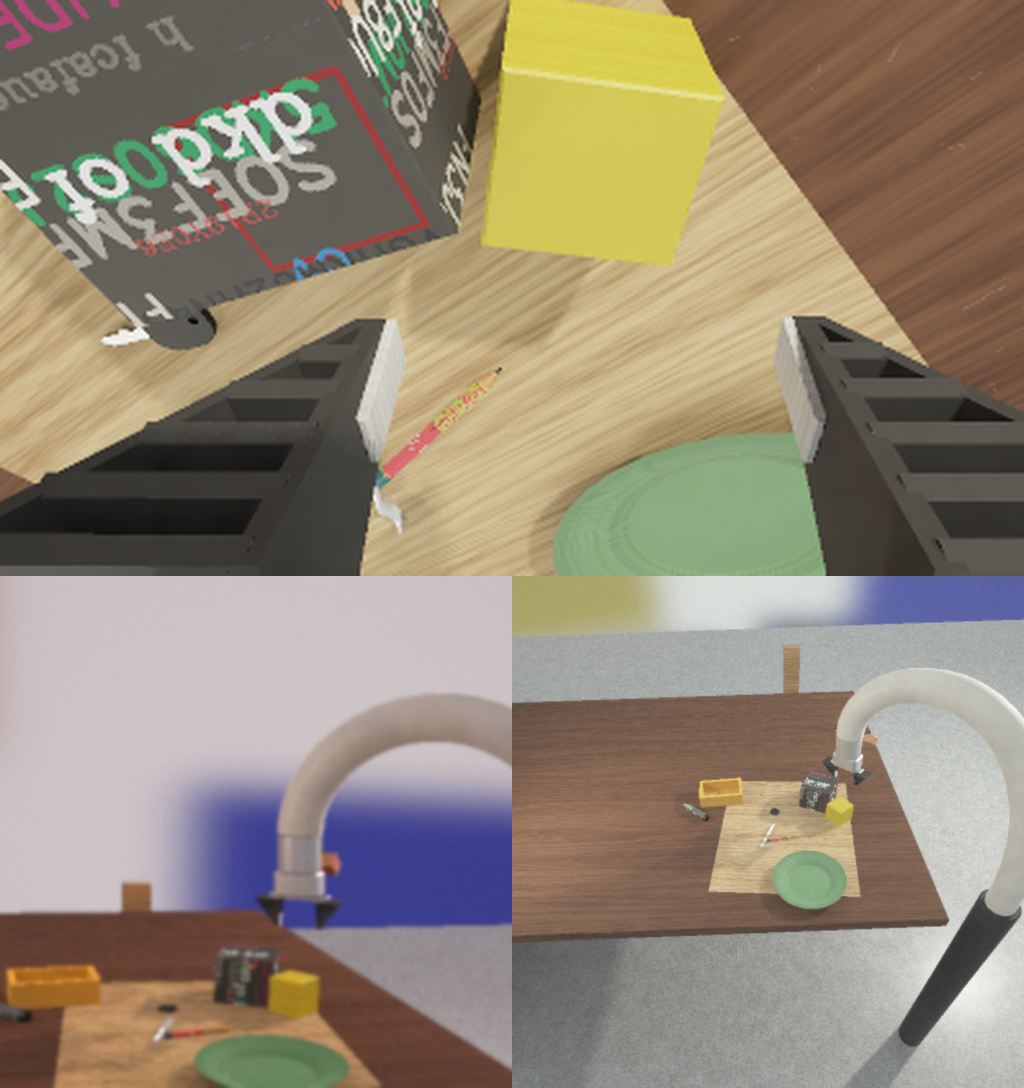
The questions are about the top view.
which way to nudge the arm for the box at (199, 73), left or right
Left.
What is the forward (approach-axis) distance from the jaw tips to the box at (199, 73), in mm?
51 millimeters.
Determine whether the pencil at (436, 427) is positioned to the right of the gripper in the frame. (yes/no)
No.
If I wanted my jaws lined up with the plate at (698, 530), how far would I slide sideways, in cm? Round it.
6 centimeters right.
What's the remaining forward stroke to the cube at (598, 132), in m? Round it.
0.07 meters.
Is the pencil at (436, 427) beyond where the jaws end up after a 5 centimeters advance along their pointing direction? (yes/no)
Yes.
